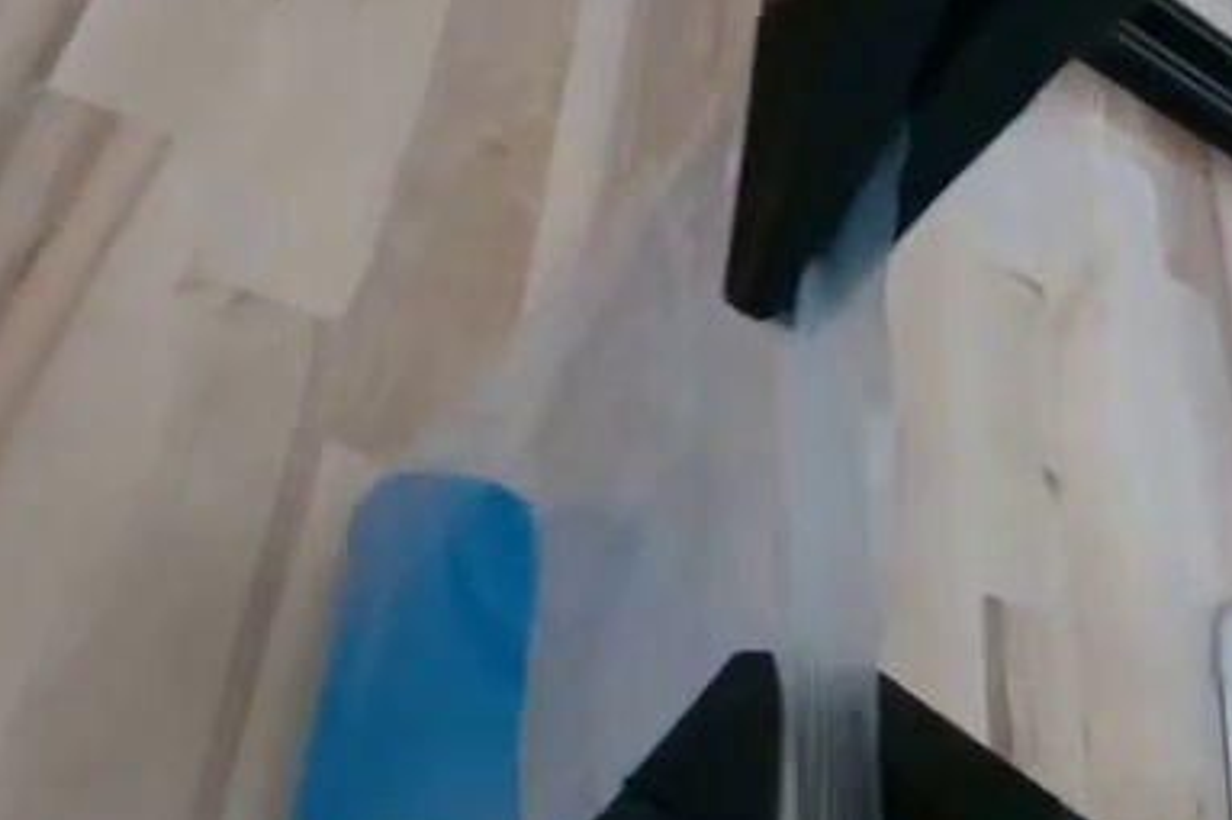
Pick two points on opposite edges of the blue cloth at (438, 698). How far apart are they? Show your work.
True size ≈ 4.7 cm
Opposite edges: (319, 692), (521, 703)
Size in pixels = sqrt((521 - 319)^2 + (703 - 692)^2) = 202 px
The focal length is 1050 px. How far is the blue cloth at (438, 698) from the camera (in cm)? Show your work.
Depth = focal length * true size / size in pixels = 1050 * 4.7 / 202 = 24.4 cm
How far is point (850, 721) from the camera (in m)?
0.09
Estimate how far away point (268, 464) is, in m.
0.26
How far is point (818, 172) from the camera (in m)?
0.11
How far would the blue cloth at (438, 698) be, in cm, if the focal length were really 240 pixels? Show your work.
Depth = focal length * true size / size in pixels = 240 * 4.7 / 202 = 5.6 cm
